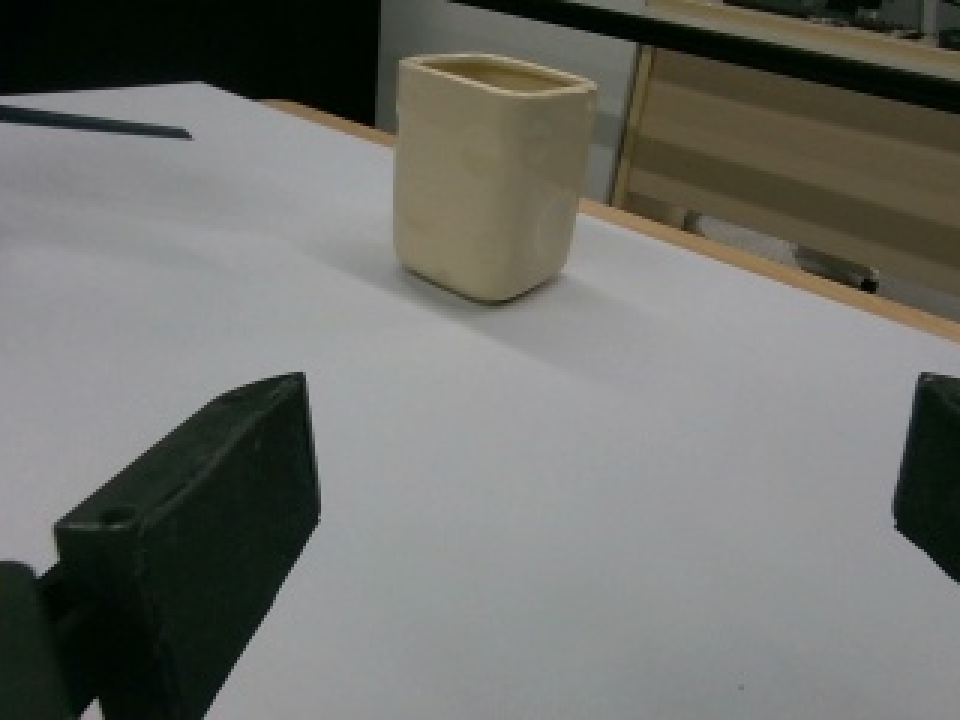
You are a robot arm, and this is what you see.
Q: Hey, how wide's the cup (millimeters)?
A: About 96 millimeters.
